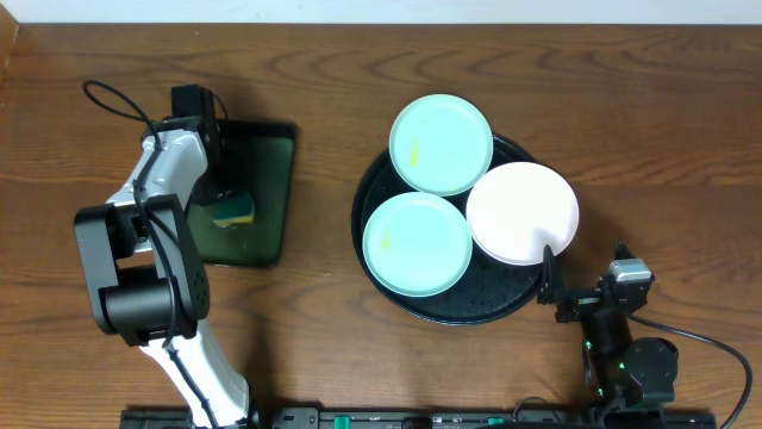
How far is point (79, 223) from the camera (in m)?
0.49
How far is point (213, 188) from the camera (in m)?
0.84
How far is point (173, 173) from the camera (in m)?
0.58
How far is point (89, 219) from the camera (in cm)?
49.4
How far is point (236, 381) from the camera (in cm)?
67.7
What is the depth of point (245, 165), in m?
0.86
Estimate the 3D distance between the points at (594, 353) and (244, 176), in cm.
56.7
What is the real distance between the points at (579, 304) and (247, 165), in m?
0.53
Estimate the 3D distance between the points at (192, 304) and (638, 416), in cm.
52.3
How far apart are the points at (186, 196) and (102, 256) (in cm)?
13.2
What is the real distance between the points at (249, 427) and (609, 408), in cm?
43.6
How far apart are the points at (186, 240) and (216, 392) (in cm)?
20.3
